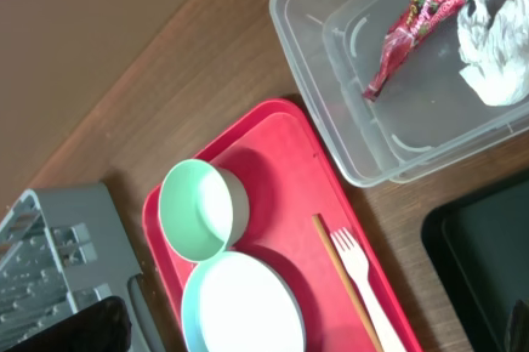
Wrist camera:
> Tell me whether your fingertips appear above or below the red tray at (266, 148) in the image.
Below
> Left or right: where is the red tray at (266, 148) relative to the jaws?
Left
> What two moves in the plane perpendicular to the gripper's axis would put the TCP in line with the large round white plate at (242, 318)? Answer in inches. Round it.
Left by 4 in and down by 11 in
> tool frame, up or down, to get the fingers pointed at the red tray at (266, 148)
Down
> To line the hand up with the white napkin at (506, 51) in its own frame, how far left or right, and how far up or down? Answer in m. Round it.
Right by 0.14 m and up by 0.03 m
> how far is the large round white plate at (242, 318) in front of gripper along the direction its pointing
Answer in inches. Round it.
11 in
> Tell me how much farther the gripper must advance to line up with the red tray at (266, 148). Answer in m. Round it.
0.36 m
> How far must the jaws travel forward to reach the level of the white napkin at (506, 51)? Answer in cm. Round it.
24 cm
